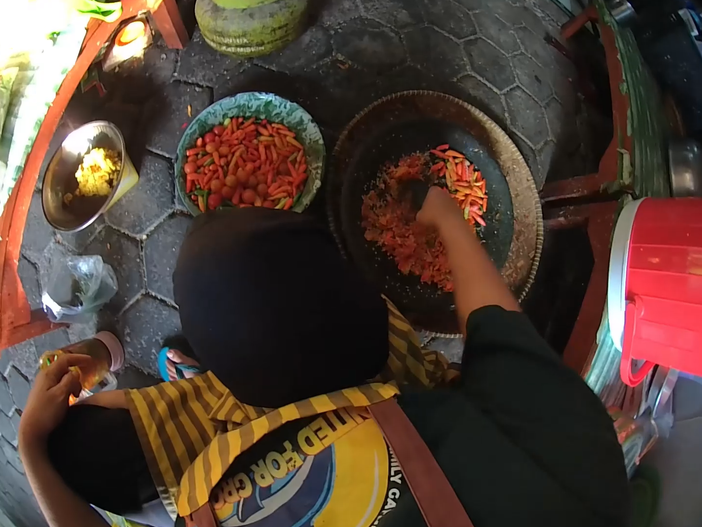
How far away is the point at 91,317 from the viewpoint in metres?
0.519

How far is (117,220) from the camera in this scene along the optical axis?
1.773 ft

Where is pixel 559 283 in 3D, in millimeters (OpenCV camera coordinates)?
(682, 57, 804)

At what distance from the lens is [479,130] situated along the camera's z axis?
695 mm

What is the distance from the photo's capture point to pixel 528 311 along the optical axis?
0.852 meters

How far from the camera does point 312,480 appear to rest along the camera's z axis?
0.601ft

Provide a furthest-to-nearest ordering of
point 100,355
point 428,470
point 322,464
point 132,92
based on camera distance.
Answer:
1. point 132,92
2. point 100,355
3. point 322,464
4. point 428,470

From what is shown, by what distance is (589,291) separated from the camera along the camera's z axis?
19.15 inches

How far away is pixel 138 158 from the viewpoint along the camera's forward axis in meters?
0.539

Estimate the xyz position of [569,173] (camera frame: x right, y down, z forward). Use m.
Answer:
(0.762, -0.317, 0.799)

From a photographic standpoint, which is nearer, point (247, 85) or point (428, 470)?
point (428, 470)

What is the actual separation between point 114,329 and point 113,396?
0.372 metres

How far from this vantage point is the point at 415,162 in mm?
606

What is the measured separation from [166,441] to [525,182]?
938 millimetres

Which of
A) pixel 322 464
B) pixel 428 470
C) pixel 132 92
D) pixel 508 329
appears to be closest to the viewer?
pixel 428 470

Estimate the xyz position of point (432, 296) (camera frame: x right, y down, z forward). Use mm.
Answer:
(174, 70, 621)

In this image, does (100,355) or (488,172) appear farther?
(488,172)

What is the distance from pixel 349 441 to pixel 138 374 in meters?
0.651

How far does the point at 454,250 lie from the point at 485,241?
0.281m

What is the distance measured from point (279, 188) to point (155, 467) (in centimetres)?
51.8

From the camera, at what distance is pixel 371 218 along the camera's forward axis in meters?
0.584

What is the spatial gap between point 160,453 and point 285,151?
0.578 meters

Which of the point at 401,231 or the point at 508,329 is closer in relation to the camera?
the point at 508,329
